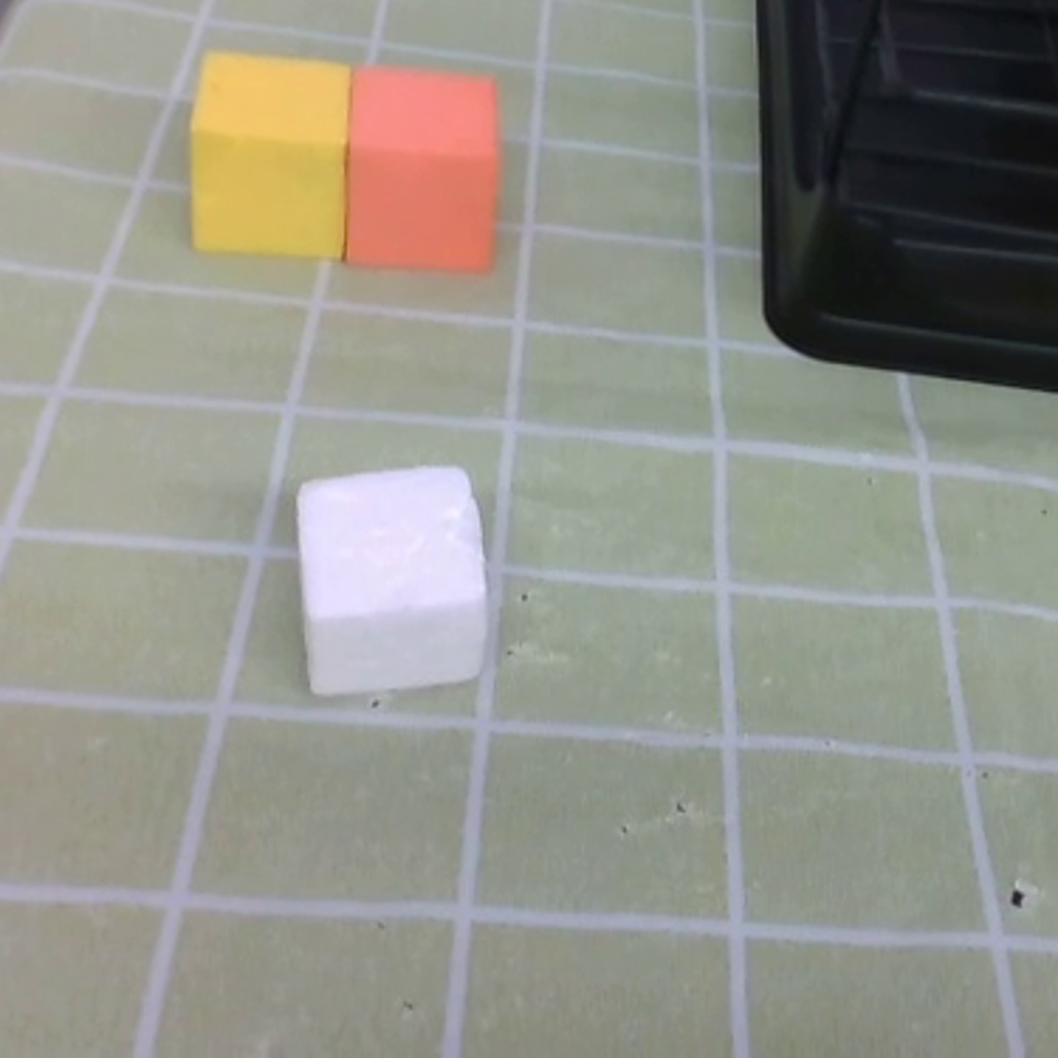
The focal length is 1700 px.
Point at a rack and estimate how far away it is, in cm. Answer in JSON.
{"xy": [977, 210], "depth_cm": 44.4}
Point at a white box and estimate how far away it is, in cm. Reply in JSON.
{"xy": [390, 537], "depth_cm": 32.8}
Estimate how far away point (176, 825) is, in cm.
30.7
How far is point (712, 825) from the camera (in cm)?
32.6
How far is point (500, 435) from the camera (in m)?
0.395
